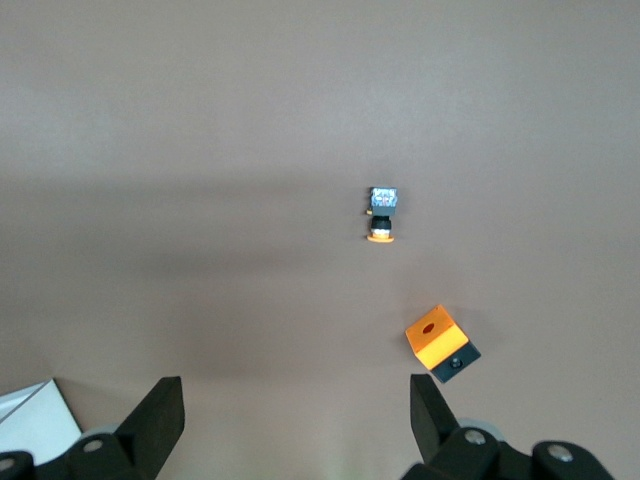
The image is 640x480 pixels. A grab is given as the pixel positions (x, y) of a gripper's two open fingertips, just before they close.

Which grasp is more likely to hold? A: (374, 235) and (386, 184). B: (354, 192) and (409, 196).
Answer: B

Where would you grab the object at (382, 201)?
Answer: [[363, 200], [400, 200]]

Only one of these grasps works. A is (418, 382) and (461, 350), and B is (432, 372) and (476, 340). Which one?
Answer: B

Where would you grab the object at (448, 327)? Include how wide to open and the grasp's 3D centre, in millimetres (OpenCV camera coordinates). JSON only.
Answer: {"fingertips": [[409, 352], [459, 317]], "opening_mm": 90, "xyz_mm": [164, 138, 567]}

